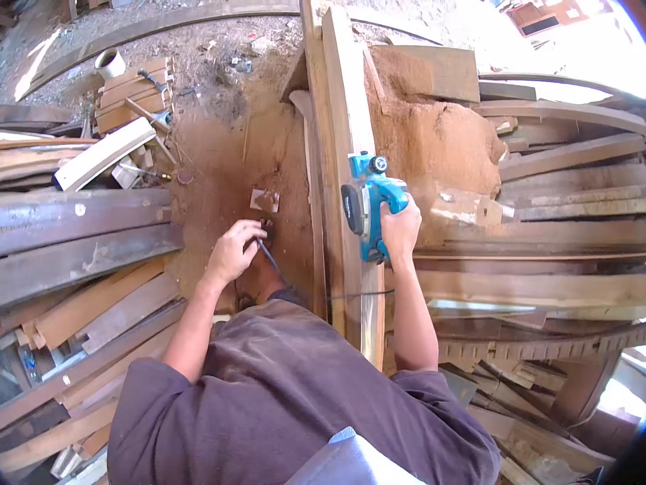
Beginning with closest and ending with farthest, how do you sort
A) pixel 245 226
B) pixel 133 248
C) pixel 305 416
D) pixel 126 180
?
1. pixel 305 416
2. pixel 245 226
3. pixel 133 248
4. pixel 126 180

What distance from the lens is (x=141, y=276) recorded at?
3.039ft

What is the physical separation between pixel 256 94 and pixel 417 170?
0.960 metres

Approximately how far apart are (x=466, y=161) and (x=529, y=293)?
0.661 metres

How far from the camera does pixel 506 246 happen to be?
0.879 m

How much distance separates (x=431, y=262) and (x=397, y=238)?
29.47 inches

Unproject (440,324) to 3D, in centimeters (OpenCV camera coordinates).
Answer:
(65.2, 44.9, 121.0)

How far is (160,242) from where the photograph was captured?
99.1 cm

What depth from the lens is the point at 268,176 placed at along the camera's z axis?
1305mm

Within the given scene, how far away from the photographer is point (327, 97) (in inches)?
27.77

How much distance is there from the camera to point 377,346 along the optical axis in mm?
674

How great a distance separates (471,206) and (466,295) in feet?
1.294

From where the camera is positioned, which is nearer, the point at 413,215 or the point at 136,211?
the point at 413,215

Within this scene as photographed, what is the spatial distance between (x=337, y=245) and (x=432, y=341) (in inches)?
16.17

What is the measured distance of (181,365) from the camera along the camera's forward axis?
0.367 m

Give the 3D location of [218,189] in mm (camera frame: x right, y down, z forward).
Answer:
(-563, -284, 1247)

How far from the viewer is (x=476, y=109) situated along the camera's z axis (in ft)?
3.336

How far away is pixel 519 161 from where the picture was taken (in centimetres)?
101.1

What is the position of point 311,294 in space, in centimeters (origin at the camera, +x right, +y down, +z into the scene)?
(-6.3, 28.3, 135.2)

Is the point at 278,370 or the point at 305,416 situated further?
the point at 278,370

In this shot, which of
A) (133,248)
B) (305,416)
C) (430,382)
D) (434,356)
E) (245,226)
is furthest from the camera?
(133,248)

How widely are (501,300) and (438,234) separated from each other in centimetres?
44.9
